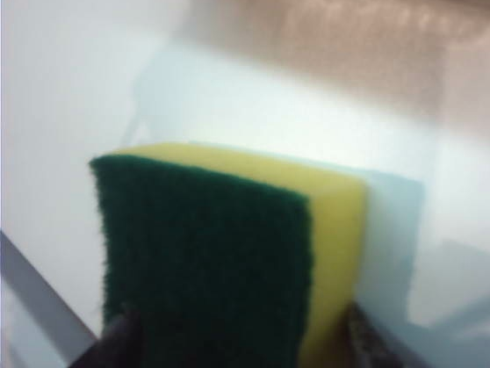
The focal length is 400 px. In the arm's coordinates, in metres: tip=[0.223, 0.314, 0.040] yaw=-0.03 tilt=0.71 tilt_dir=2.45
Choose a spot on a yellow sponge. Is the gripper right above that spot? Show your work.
Yellow sponge: pixel (335, 192)
Where the gripper would land: (248, 311)
Offset right in the image ≈ 0.019 m
Offset up in the image ≈ 0.031 m
Image right, in the arm's axes = (cos(yaw), sin(yaw)) = (cos(-0.03), sin(-0.03)) = (1.000, -0.030)
Image up, in the arm's axes = (-sin(yaw), cos(yaw)) = (0.030, 1.000)
Move = offset right × image right + offset up × image up = 0.019 × (1.000, -0.030) + 0.031 × (0.030, 1.000) = (0.020, 0.030) m
New position = tip + move = (0.223, 0.314) + (0.020, 0.030) = (0.243, 0.344) m
Distance to move = √(0.020² + 0.030²) = 0.036 m
Lined up (within 0.02 m)? 0.036 ≥ 0.02, so no
